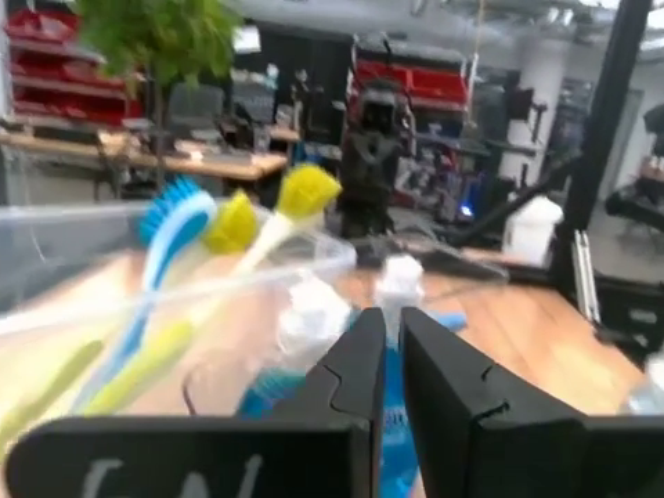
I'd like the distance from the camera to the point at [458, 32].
177.7 in

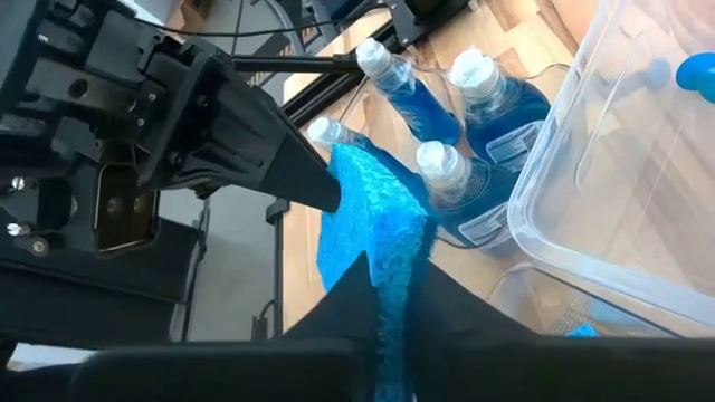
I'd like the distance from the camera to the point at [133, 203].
7.2 in

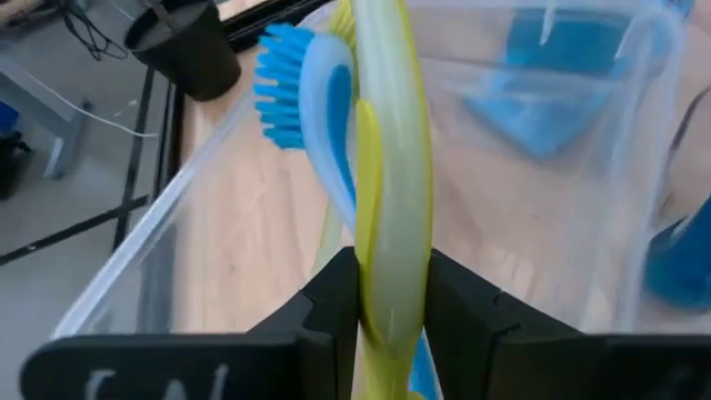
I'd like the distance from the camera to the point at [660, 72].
5.1 in

